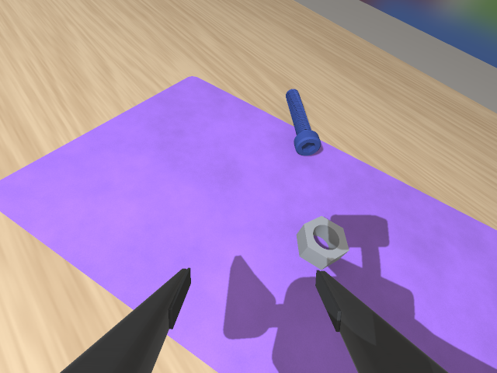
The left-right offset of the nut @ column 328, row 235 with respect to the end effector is 72 millimeters to the right.
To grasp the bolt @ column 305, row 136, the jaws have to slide right.
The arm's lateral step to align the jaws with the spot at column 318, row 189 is 76 millimeters to the right.
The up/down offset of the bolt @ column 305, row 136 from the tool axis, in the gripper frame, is 81 millimeters up.
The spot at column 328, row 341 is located 98 millimeters from the end effector's fingertips.
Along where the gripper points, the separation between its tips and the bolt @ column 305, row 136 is 172 millimeters.
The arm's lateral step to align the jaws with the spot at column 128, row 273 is 94 millimeters to the left.
